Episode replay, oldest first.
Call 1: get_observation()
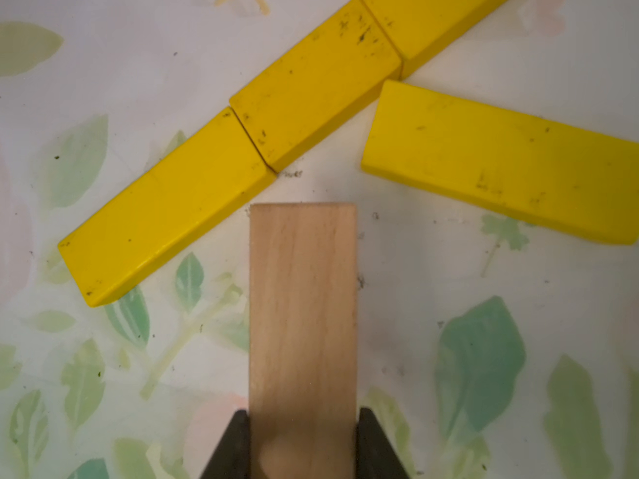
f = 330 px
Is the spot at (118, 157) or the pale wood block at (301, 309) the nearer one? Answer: pale wood block at (301, 309)
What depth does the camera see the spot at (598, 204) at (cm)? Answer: 11.4
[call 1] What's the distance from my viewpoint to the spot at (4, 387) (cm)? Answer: 14.9
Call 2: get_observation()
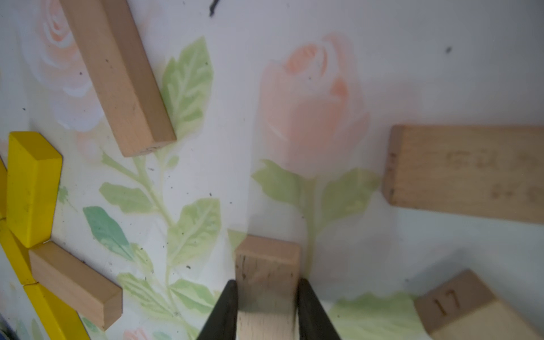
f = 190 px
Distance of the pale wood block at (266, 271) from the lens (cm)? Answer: 8.9
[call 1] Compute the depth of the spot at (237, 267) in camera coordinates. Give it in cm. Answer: 13.8
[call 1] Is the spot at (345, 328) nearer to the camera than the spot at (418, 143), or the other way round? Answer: spot at (345, 328)
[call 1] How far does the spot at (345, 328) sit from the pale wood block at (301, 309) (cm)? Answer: 1.2
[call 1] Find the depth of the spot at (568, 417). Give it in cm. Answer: 12.7
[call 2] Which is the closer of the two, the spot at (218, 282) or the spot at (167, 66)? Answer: spot at (167, 66)
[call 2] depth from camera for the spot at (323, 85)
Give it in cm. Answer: 7.7
